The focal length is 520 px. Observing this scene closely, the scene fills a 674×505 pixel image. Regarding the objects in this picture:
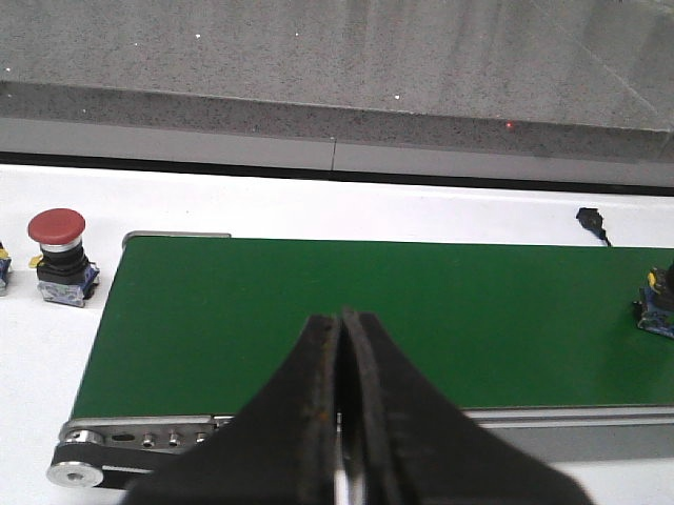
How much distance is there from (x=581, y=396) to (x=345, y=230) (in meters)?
0.273

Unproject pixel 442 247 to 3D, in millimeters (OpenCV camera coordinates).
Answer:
(87, 15, 427)

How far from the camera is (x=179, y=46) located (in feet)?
1.971

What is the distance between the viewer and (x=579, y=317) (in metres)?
0.384

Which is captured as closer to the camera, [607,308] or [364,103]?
[607,308]

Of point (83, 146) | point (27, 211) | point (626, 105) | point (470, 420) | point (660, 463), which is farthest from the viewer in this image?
point (626, 105)

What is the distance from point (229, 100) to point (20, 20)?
0.293 meters

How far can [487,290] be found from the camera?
0.395 meters

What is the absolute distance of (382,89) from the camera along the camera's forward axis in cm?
58.0

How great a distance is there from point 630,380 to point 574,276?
3.75 inches

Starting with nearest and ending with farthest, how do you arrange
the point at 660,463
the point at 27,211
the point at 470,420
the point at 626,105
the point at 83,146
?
the point at 470,420, the point at 660,463, the point at 27,211, the point at 83,146, the point at 626,105

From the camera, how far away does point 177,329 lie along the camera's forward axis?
0.335 meters

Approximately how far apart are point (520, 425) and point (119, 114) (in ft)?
1.513

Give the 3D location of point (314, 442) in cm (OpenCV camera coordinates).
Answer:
(-0.3, 2.6, 6.4)

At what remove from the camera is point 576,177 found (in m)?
0.636

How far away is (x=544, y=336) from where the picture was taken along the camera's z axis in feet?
1.202

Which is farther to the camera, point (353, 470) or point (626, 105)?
point (626, 105)

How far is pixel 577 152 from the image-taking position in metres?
0.593

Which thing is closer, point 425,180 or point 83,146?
point 83,146

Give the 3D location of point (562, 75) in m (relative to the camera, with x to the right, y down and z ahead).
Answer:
(0.291, -0.199, 0.672)

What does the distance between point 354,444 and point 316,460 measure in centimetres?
3.5

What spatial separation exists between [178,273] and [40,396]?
12.7cm

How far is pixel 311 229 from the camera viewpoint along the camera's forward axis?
533 millimetres
